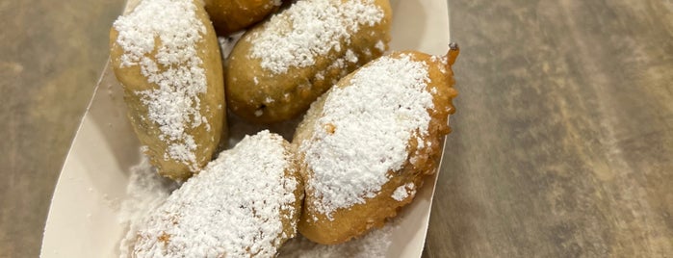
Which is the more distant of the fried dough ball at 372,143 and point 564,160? point 564,160
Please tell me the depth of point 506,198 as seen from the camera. around 29.3 centimetres
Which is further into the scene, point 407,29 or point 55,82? point 55,82
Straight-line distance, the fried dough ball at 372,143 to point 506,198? around 7.3 centimetres
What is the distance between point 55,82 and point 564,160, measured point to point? around 19.4 centimetres
